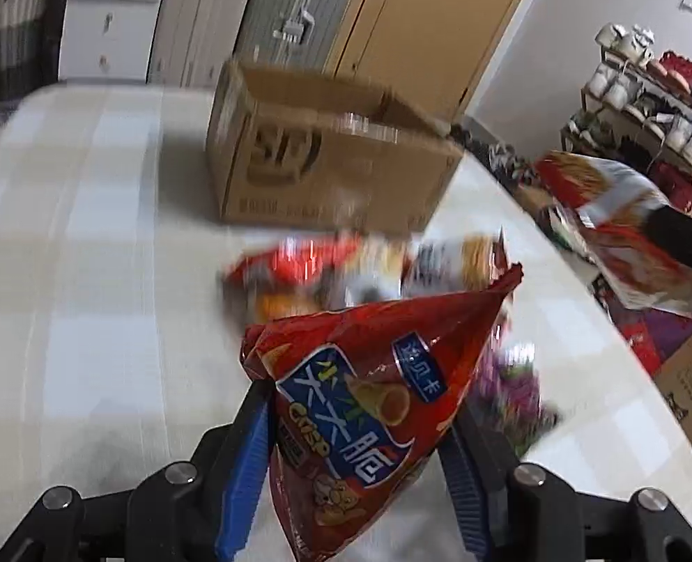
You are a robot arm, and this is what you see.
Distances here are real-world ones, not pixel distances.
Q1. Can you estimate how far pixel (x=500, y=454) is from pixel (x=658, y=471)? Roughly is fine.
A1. 452 millimeters.

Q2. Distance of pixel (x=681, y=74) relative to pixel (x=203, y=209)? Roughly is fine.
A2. 2402 millimeters.

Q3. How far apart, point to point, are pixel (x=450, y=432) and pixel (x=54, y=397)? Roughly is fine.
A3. 254 millimeters.

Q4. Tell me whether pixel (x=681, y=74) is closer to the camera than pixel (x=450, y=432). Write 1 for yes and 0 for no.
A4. 0

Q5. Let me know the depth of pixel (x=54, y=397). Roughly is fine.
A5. 224 millimeters.

